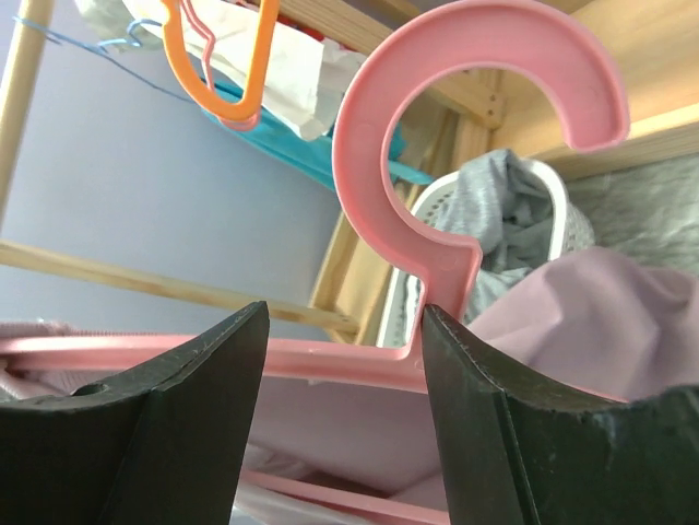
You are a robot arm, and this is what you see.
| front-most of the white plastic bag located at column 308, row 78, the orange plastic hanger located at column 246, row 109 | the orange plastic hanger |
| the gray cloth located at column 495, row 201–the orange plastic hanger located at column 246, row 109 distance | 0.24 m |
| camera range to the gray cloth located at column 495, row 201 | 0.40 m |
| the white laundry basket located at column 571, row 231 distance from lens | 0.38 m |
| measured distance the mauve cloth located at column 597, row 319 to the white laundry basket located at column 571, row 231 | 0.08 m |
